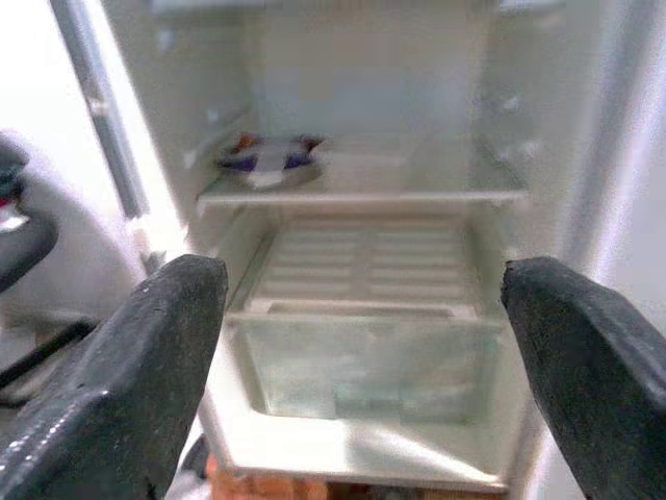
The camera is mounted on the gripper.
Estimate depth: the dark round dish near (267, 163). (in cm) 48.5cm
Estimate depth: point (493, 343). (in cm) 54.4cm
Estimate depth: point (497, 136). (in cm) 54.0cm
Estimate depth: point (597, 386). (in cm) 6.6cm
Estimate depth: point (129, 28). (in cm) 38.3cm
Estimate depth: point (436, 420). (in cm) 64.6cm
